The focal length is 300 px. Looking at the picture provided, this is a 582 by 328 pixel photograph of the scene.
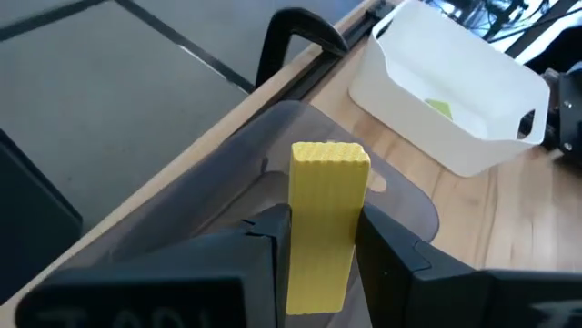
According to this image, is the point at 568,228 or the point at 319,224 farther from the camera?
the point at 568,228

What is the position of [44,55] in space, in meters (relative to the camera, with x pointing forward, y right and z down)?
(1.290, -1.105, -0.495)

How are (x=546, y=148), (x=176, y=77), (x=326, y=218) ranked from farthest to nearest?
(x=176, y=77) → (x=546, y=148) → (x=326, y=218)

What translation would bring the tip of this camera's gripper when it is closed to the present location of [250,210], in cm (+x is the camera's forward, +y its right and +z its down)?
(13.7, -4.6, 1.8)

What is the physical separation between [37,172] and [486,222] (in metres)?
0.849

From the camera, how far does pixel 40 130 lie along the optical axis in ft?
3.647

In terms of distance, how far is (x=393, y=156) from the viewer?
1.069ft

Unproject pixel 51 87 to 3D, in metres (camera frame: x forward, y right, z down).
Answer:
(1.220, -1.015, -0.335)

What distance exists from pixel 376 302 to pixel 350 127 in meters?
0.261

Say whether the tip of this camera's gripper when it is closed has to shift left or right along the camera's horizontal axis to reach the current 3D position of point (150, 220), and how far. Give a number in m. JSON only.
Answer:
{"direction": "left", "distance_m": 0.110}

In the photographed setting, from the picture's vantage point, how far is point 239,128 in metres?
0.288

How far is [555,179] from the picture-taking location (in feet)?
1.242

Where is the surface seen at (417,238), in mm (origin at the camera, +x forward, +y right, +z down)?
(77, 33, 19)

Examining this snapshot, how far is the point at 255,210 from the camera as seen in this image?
0.249 m

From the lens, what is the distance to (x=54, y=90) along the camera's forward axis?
1215mm

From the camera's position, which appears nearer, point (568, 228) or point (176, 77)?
point (568, 228)

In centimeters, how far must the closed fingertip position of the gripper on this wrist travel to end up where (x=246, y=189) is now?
15.5

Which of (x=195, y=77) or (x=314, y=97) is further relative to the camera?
(x=195, y=77)

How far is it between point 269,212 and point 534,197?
39.2 cm

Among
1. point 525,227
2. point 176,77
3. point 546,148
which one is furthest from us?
point 176,77

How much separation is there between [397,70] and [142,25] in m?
1.596

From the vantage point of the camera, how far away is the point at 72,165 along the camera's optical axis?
1.076 metres

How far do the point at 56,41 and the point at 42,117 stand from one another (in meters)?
0.447

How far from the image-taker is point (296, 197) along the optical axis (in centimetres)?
9.4

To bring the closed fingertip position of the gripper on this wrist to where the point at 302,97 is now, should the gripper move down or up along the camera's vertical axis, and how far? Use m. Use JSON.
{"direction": "up", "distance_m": 0.098}

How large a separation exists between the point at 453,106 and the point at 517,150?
13.3 cm

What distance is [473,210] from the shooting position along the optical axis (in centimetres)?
31.6
